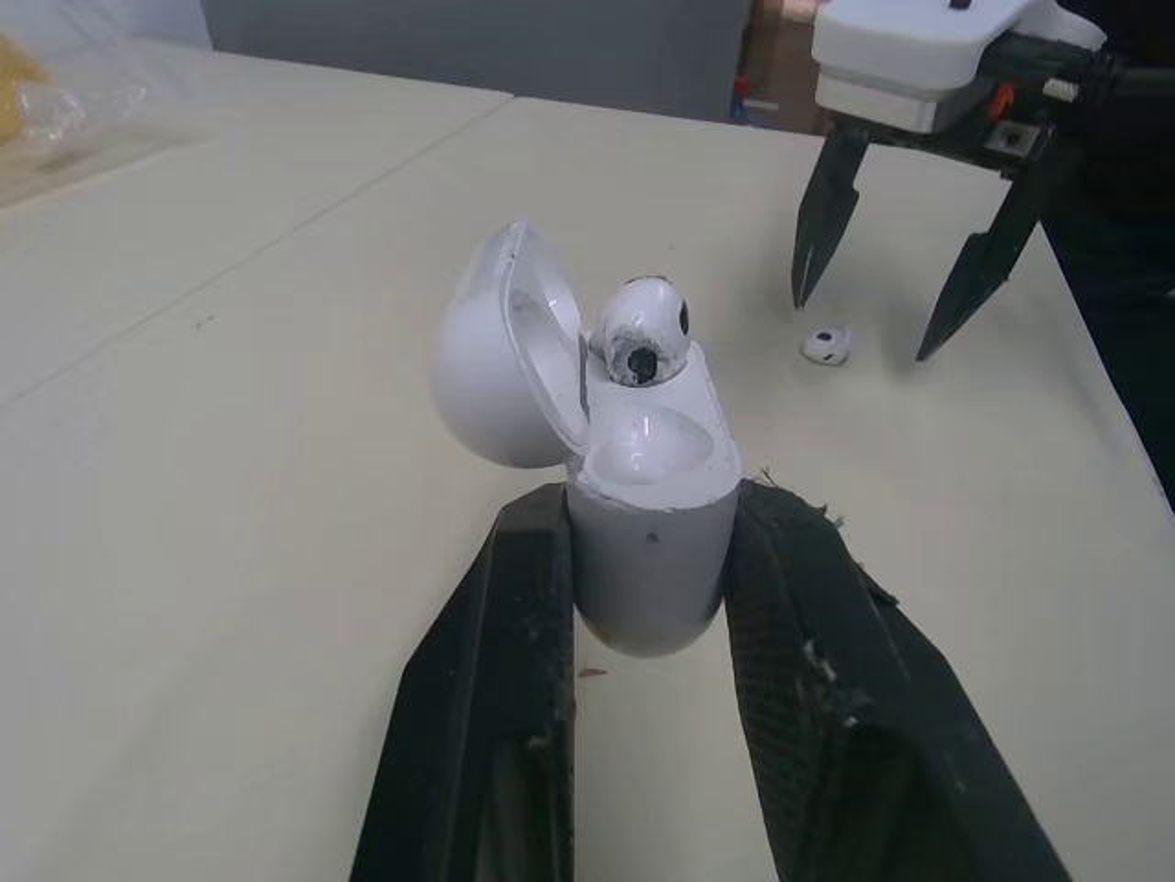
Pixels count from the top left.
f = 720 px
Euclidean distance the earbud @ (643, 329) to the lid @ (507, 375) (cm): 1.7
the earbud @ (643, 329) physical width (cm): 1.2
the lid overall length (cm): 3.1
